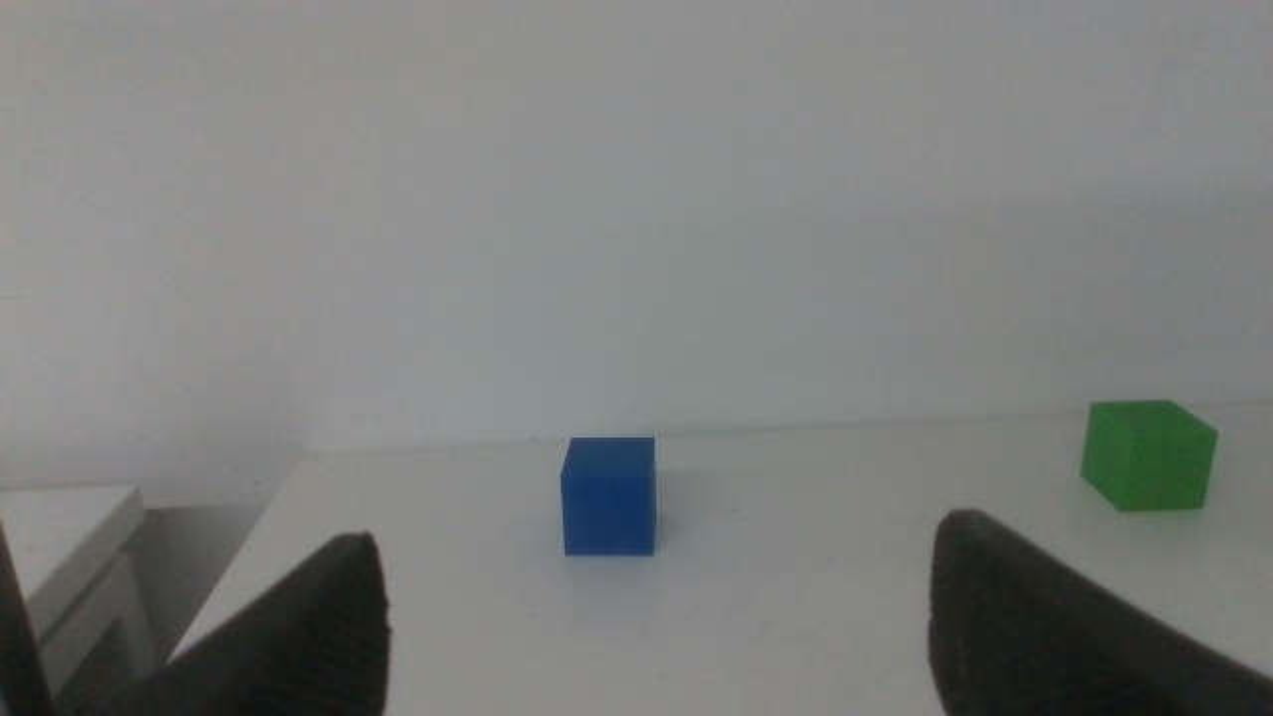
If a laser dot intended for the green cube near [1150, 456] fell on the blue cube near [609, 496], would the dot be off to the right or left of where it should be?
Left

If a scanner read the photo column by column starting from the left, which would it reach first: the green cube near [1150, 456] or the blue cube near [609, 496]?
The blue cube

